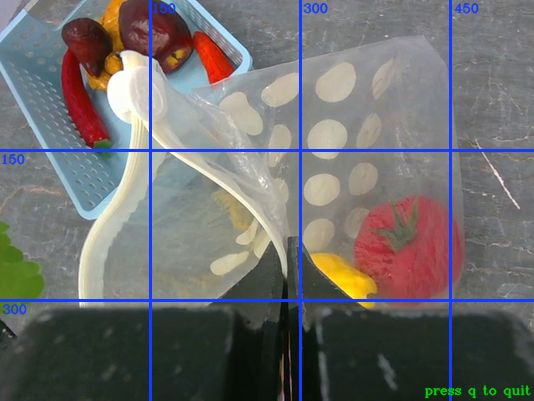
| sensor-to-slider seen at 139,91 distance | 112 millimetres |
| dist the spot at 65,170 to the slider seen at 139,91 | 293 millimetres |
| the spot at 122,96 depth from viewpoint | 112 millimetres |
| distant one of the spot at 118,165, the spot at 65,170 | The spot at 118,165 |
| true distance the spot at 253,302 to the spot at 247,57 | 268 millimetres |
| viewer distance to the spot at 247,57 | 307 millimetres |
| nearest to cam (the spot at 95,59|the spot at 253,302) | The spot at 253,302 |
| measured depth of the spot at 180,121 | 125 millimetres |
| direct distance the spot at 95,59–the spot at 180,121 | 397 millimetres |
